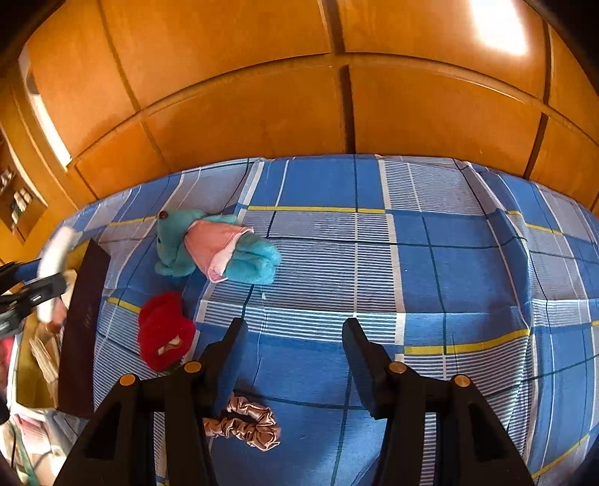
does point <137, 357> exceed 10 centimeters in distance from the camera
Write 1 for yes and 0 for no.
1
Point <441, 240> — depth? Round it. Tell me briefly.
Somewhere near 21 centimeters.
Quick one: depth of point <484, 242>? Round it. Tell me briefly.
19 centimeters, roughly.
